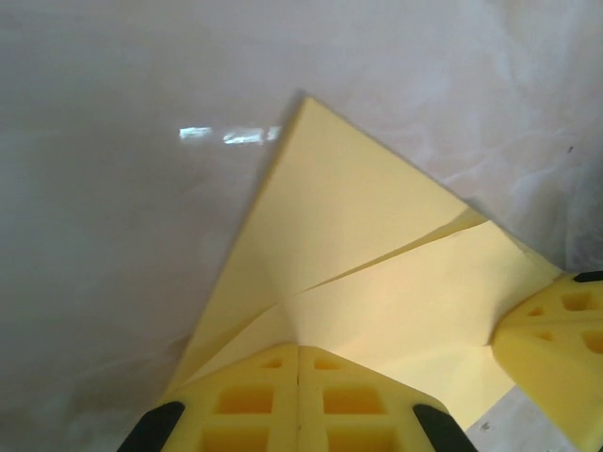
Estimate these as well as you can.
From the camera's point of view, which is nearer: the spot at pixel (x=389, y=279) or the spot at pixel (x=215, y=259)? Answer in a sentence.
Comparing the spot at pixel (x=389, y=279) and the spot at pixel (x=215, y=259), the smaller distance from the camera belongs to the spot at pixel (x=215, y=259).
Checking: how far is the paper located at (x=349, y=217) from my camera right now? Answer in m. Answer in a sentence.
From where the picture was taken, the paper located at (x=349, y=217) is about 0.088 m away.
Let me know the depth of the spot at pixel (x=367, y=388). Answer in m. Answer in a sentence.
The spot at pixel (x=367, y=388) lies at roughly 0.071 m from the camera.
